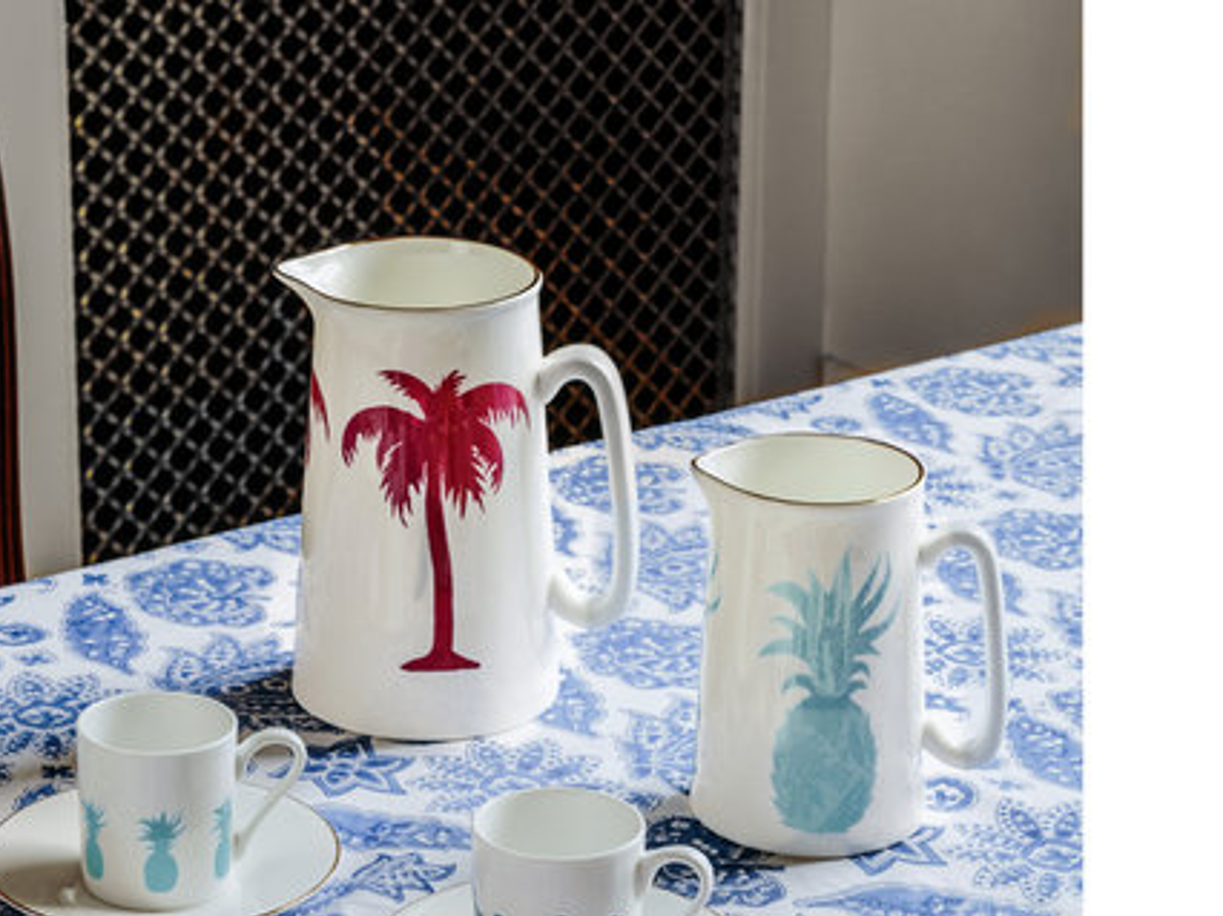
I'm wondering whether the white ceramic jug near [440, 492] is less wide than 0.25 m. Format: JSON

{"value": true}

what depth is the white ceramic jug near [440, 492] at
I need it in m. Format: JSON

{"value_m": 1.41}

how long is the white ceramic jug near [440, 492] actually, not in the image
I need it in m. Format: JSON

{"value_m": 0.17}

